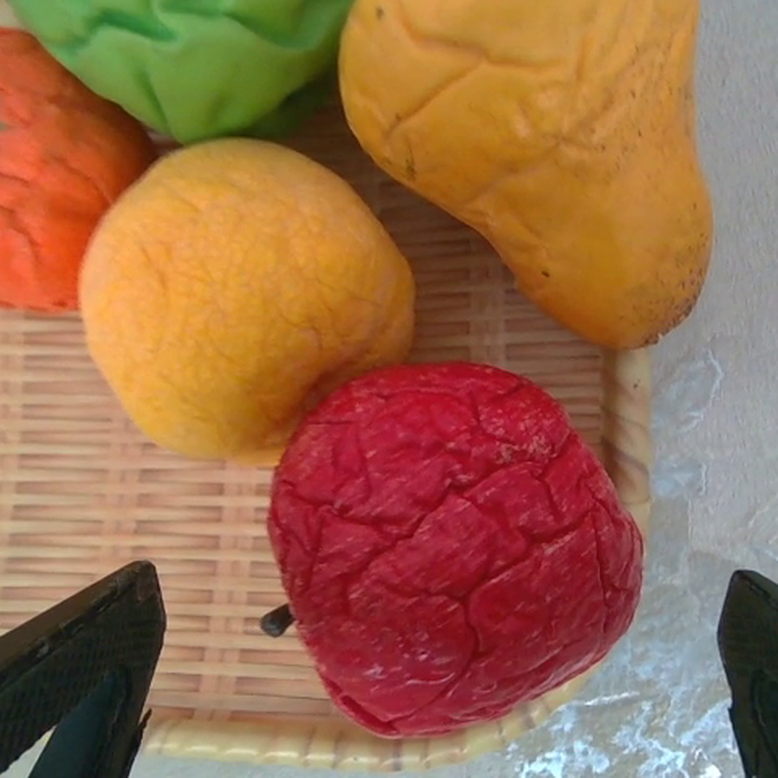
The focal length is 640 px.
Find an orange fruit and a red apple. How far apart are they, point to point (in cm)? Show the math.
Orange fruit: at (239, 299), depth: about 10.2 cm
Red apple: at (449, 543), depth: about 9.1 cm
Difference in the image plane: about 4.9 cm
Depth difference = 10.2 - 9.1 = 1.1 cm
Distance = sqrt(difference in the image plane^2 + depth difference^2) = sqrt(4.9^2 + 1.1^2) = 5.0 cm
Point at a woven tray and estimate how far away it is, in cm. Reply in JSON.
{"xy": [20, 470], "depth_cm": 16.6}
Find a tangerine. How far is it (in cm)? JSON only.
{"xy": [12, 162], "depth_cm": 12.2}
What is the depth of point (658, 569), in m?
0.159
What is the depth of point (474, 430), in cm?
9.5
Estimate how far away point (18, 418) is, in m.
0.167
